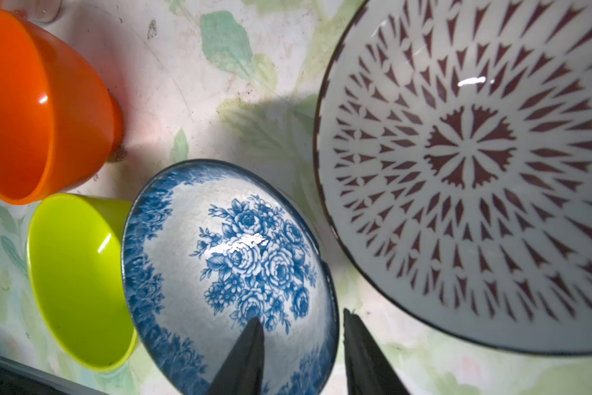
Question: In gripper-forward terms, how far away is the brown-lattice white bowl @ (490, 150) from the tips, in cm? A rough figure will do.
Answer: 4 cm.

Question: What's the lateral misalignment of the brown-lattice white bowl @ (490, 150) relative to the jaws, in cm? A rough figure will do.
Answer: Right 8 cm.

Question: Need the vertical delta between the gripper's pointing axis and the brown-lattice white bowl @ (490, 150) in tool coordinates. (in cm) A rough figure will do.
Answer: Up 5 cm.

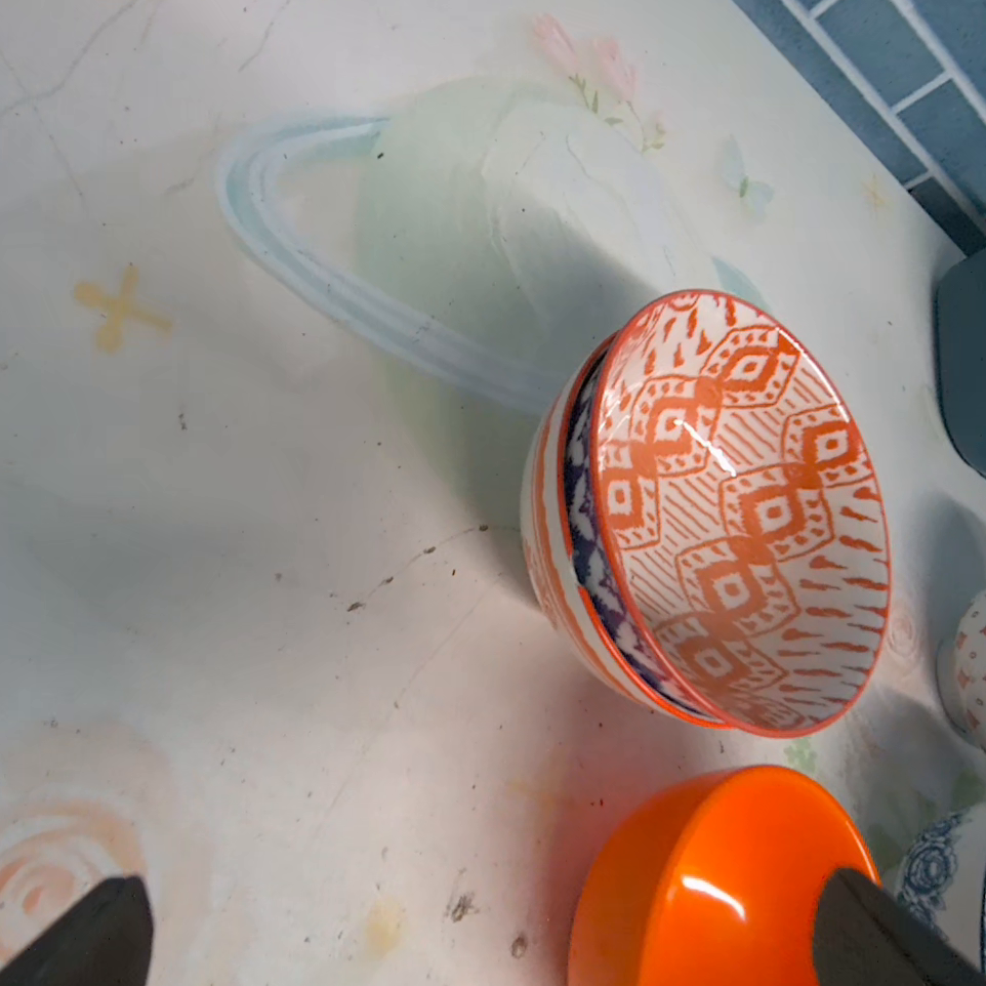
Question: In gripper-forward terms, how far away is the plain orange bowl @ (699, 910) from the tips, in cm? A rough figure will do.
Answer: 9 cm.

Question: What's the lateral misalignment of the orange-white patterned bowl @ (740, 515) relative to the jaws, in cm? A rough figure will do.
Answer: Right 9 cm.

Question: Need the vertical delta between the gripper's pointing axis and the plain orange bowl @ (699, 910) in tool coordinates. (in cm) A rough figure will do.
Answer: Down 14 cm.

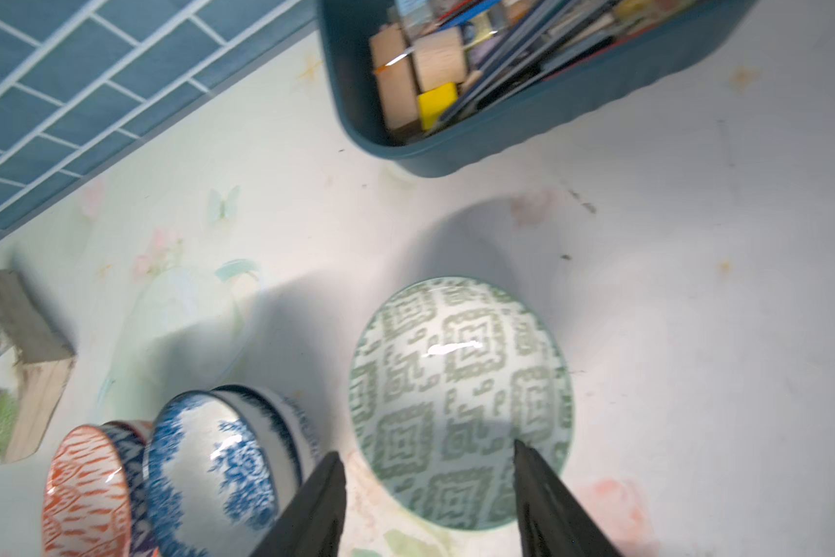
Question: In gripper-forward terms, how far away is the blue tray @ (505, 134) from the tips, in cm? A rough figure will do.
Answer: 16 cm.

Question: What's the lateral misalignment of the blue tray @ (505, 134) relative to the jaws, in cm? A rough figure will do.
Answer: Right 5 cm.

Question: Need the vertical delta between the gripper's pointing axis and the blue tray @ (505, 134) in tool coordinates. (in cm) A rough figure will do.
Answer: Up 7 cm.

